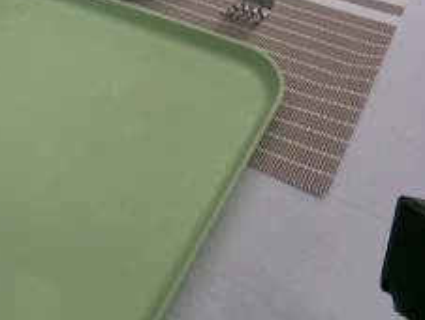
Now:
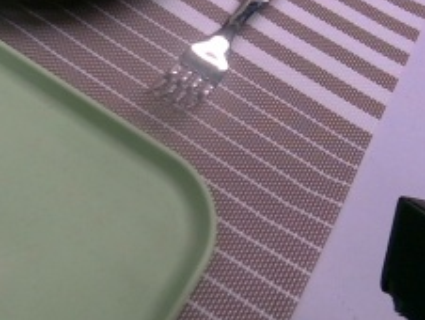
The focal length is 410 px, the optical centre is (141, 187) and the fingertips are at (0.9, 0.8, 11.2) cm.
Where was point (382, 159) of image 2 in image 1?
[407, 39]
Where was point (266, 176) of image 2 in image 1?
[315, 60]
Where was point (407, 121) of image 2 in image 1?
[423, 16]
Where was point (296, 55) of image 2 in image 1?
out of view
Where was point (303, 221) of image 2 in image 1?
[350, 81]
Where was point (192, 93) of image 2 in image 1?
[253, 16]
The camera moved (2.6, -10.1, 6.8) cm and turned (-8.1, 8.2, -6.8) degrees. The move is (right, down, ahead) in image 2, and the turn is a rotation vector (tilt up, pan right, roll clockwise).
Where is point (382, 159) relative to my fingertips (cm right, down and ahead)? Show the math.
Same point in image 1: (407, 39)
Lens distortion: small
With the camera's turn undone = (407, 39) rotated by (8.1, -8.2, 6.8) degrees = (360, 14)
Shift in y = 14 − 159 = -145 px
Pixels from centre = 14 − 187 = -173 px
Depth = (focal length × move down − pixels from centre × move ahead) / shift = (410 × (-10.1) − (-173) × 6.8) / (-145) = (-4141 − (-1176.4)) / (-145) = -2964.6 / (-145) = 20.4 cm
Right of the camera = (x − centre x) × depth / focal length = (382 − 141) × 20.4 / 410 = 12.0 cm
Down from the camera = (y − centre y) × depth / focal length = (159 − 187) × 20.4 / 410 = -1.4 cm
From the fingertips = (right, down, depth) − fingertips = (12.0, -1.4, 20.4) − (0.9, 0.8, 11.2) = (11.1, -2.2, 9.2) cm
Between the fingers? no
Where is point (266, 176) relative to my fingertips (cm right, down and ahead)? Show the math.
Same point in image 1: (315, 60)
Lens distortion: small
With the camera's turn undone = (315, 60) rotated by (8.1, -8.2, 6.8) degrees = (273, 20)
Shift in y = 20 − 176 = -156 px
Pixels from centre = 20 − 187 = -167 px
Depth = (focal length × move down − pixels from centre × move ahead) / shift = (410 × (-10.1) − (-167) × 6.8) / (-156) = (-4141 − (-1135.6)) / (-156) = -3005.4 / (-156) = 19.3 cm
Right of the camera = (x − centre x) × depth / focal length = (266 − 141) × 19.3 / 410 = 5.9 cm
Down from the camera = (y − centre y) × depth / focal length = (176 − 187) × 19.3 / 410 = -0.5 cm
From the fingertips = (right, down, depth) − fingertips = (5.9, -0.5, 19.3) − (0.9, 0.8, 11.2) = (5.0, -1.3, 8.1) cm
Between the fingers? no
